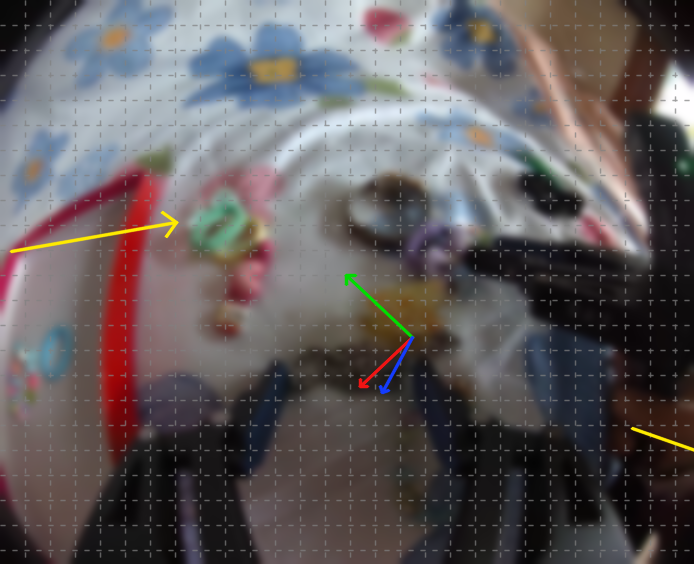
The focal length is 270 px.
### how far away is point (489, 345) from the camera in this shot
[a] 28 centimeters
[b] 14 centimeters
b

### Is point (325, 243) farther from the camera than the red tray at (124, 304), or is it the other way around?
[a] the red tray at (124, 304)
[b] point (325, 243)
b

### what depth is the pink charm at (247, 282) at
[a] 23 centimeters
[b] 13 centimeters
b

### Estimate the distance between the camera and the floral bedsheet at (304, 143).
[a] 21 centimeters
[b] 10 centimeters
a

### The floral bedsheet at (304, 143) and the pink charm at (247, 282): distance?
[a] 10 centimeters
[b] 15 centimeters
b

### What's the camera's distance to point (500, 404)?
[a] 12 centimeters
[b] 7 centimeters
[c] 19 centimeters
a

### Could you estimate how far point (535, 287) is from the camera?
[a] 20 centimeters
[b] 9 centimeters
b

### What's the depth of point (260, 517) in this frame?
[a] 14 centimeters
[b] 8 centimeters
b

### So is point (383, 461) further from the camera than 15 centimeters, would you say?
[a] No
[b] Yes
a

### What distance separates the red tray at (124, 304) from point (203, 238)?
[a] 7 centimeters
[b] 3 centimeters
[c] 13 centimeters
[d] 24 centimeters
a

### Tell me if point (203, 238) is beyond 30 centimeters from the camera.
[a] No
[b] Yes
a

